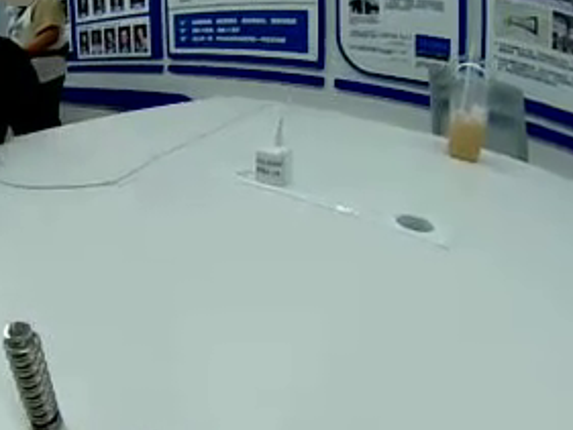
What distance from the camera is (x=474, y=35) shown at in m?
1.77

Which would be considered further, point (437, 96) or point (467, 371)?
point (437, 96)

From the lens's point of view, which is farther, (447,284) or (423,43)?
(423,43)

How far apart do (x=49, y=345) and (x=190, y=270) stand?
0.12 meters

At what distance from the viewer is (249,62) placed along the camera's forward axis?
2.50 meters

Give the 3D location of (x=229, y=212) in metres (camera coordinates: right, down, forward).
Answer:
(-0.054, -0.002, 0.407)

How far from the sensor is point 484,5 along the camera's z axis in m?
1.69

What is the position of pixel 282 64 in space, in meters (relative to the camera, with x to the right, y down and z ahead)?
(0.013, -0.866, 2.387)

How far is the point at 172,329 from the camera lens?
23.8cm

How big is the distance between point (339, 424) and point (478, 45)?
204.3cm

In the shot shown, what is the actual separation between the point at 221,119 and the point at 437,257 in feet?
1.99

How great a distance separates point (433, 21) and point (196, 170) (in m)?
1.81

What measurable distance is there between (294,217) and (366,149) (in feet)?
1.15

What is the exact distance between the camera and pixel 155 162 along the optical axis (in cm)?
55.3

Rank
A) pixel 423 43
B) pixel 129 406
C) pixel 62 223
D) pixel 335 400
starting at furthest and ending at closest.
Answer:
1. pixel 423 43
2. pixel 62 223
3. pixel 335 400
4. pixel 129 406

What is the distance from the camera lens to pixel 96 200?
0.41m

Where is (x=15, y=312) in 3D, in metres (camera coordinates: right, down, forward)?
(-0.169, 0.062, 0.226)

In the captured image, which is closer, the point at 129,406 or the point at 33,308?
the point at 129,406

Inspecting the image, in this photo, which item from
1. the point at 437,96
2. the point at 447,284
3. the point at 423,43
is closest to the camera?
the point at 447,284

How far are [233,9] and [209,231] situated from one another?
7.929 ft

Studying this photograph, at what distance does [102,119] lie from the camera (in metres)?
0.83

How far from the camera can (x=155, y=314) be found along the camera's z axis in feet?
0.81

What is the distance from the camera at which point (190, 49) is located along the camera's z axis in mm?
2683
